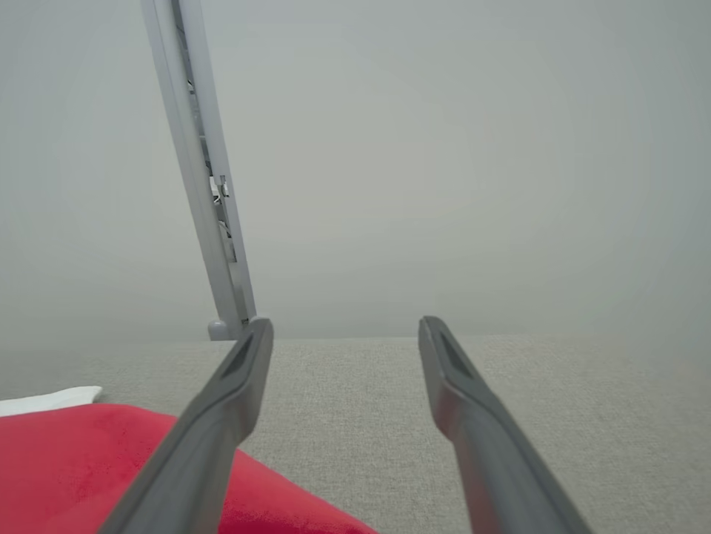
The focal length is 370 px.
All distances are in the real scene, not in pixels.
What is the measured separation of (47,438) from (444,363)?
0.633 feet

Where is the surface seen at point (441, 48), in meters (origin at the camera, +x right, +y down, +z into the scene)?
(0.115, -0.293, 0.516)

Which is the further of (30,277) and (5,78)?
(30,277)

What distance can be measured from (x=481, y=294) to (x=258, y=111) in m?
0.47

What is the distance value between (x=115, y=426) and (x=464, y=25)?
22.89 inches

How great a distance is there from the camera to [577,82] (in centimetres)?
52.2

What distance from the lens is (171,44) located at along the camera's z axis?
1.721 feet

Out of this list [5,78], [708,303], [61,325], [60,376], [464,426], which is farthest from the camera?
[61,325]

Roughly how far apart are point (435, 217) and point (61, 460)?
54.7cm

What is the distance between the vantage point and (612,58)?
509 millimetres

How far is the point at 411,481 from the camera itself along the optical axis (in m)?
0.22

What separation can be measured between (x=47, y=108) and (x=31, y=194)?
0.500ft

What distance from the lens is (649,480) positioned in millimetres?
221

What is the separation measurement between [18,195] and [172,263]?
0.28 metres

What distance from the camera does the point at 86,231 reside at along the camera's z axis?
2.052ft

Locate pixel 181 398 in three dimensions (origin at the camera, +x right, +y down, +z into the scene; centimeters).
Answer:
(-14.9, 11.2, 29.8)

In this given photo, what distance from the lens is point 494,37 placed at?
508 millimetres

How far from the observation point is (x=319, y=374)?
0.33 meters

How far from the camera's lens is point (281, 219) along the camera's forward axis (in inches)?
24.32

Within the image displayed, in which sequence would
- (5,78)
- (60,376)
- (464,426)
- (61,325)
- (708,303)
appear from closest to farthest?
(464,426) < (60,376) < (5,78) < (708,303) < (61,325)

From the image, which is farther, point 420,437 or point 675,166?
point 675,166

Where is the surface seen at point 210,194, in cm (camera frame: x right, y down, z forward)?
(-24.1, -12.0, 60.8)

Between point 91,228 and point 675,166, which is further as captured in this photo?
point 91,228
